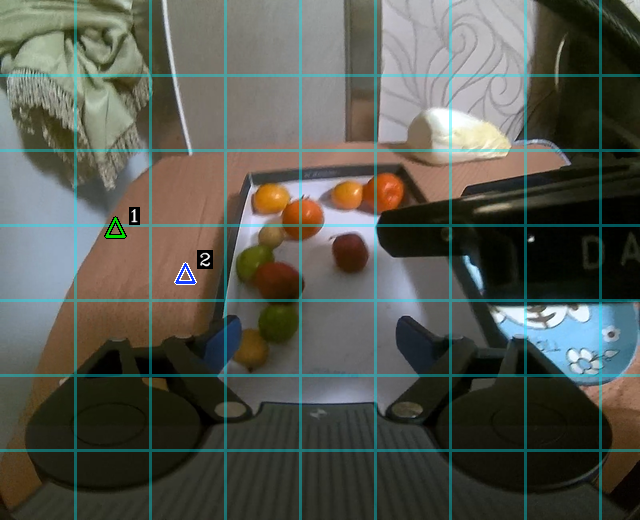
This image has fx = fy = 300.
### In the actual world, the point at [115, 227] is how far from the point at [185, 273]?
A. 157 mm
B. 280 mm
A

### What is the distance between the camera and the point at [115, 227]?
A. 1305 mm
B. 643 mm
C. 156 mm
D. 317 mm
D

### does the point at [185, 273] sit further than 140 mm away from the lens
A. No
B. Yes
B

